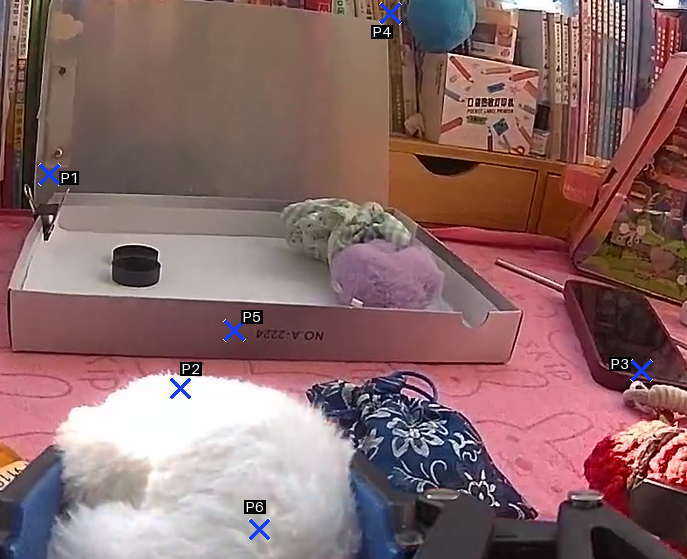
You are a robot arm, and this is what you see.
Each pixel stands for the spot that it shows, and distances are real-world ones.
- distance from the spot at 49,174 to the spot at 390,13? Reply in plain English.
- My estimate is 396 mm.
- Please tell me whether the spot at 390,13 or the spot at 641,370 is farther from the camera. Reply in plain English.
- The spot at 390,13 sits farther back.
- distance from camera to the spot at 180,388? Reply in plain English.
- Estimated at 142 mm.
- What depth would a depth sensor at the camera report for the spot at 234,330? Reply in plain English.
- Roughly 344 mm.
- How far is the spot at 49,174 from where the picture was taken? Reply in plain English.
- About 511 mm.
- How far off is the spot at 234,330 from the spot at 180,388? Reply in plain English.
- Close to 203 mm.
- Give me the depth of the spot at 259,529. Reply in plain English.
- About 111 mm.
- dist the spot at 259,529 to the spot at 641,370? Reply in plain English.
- Around 368 mm, point to point.
